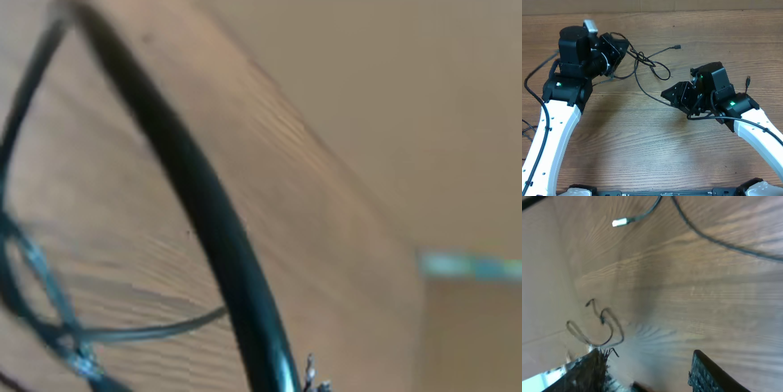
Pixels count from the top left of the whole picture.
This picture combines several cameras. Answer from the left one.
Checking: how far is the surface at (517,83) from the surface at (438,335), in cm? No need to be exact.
57
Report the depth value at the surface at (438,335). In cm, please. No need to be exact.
98
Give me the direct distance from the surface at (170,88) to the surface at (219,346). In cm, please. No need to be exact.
24
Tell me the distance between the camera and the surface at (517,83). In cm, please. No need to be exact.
54
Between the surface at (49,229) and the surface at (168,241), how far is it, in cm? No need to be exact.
12
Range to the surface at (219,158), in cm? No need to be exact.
56
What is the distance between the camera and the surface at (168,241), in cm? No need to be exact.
50
